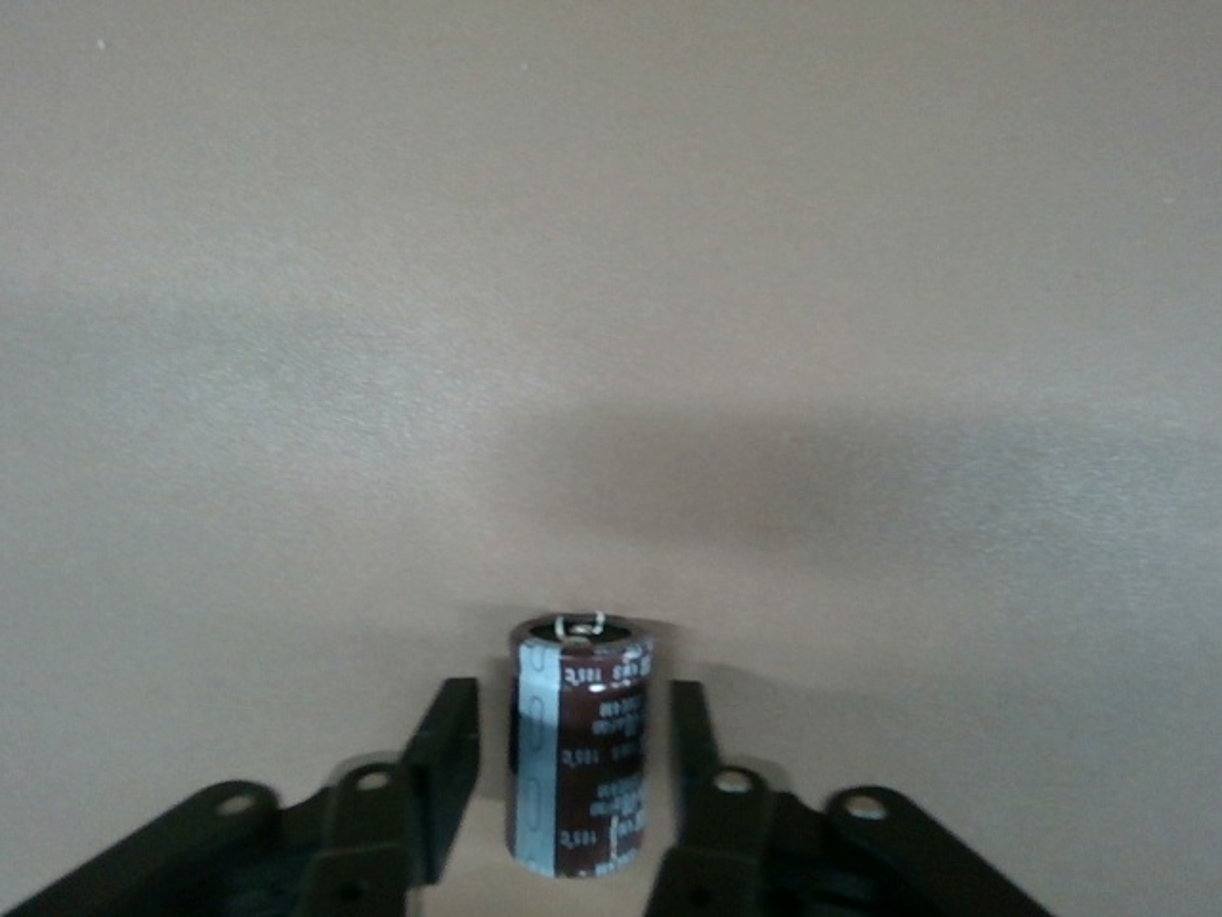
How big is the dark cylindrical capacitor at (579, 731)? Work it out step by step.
Actual size: about 5.3 cm
Edge pixels: (578, 876), (581, 614)
Size in pixels = sqrt((581 - 578)^2 + (876 - 614)^2) = 262 px
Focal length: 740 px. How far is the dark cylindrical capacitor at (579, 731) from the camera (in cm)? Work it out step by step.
Distance = focal length * actual size / size in pixels = 740 * 5.3 / 262 = 15.0 cm
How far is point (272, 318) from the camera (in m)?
0.172
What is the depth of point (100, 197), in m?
0.173
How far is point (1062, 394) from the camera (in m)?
0.164
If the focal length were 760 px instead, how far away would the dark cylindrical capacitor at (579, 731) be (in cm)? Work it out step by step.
Distance = focal length * actual size / size in pixels = 760 * 5.3 / 262 = 15.4 cm
